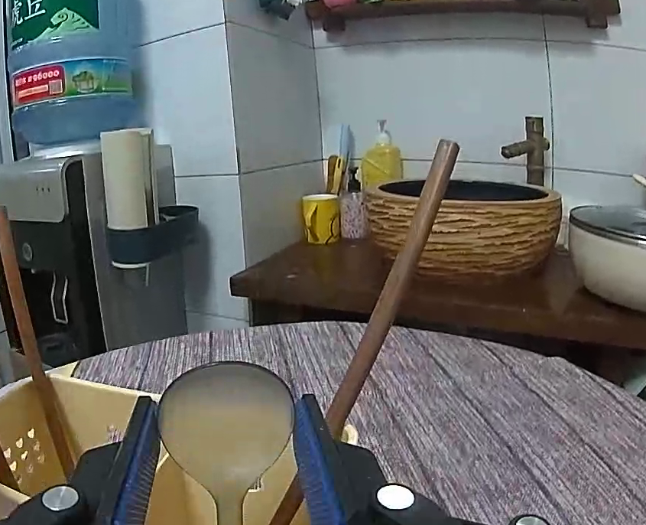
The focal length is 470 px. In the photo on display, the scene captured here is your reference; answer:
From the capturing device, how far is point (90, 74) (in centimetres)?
72.6

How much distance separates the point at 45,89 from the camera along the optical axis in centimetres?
69.6

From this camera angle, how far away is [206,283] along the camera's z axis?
96.3 centimetres

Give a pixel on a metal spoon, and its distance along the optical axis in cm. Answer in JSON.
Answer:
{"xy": [225, 429], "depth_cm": 11.3}

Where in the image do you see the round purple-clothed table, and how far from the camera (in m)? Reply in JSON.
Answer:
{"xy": [530, 445], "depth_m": 0.358}

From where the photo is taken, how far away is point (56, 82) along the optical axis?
69.6cm

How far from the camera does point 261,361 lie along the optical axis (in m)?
0.52

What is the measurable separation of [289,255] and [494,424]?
0.65 meters

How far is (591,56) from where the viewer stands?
889 millimetres

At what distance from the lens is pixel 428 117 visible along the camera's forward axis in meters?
1.08

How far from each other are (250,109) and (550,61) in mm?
703

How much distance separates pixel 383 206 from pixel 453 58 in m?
0.51

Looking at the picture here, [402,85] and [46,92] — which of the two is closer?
[46,92]

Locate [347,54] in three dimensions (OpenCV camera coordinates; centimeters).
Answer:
(8.1, -52.4, 111.8)

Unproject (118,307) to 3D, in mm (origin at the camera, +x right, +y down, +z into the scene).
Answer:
(-374, 81, 807)

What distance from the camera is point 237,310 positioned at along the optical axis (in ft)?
3.12

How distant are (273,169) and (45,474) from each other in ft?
2.85

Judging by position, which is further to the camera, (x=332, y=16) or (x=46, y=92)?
(x=332, y=16)

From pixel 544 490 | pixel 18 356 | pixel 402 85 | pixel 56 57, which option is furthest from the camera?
pixel 402 85
